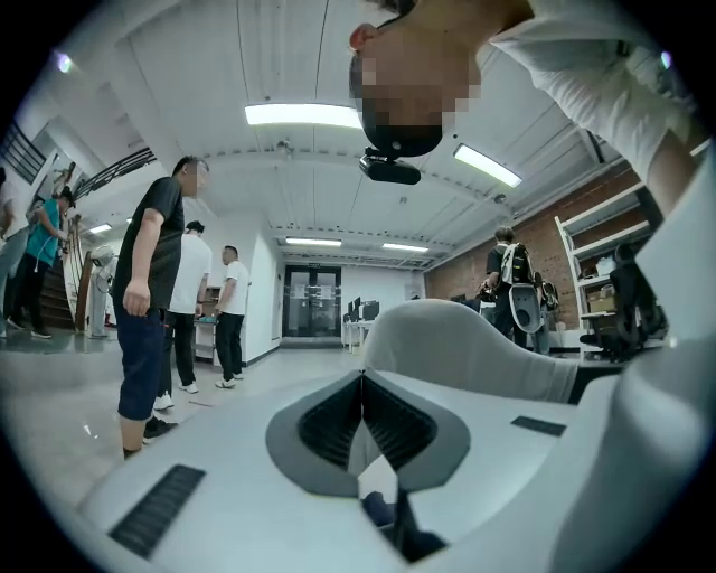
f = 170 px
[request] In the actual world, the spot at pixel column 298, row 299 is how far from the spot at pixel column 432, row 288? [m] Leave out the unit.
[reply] 4.35
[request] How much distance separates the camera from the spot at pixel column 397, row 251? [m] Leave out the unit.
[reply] 4.67
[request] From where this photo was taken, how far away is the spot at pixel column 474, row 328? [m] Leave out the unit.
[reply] 0.33
